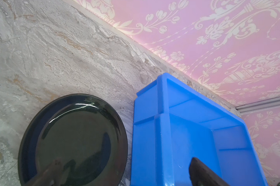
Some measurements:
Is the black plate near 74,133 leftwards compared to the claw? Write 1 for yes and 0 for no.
1
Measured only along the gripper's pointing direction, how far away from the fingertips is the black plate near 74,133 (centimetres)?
Around 9.0 centimetres forward.
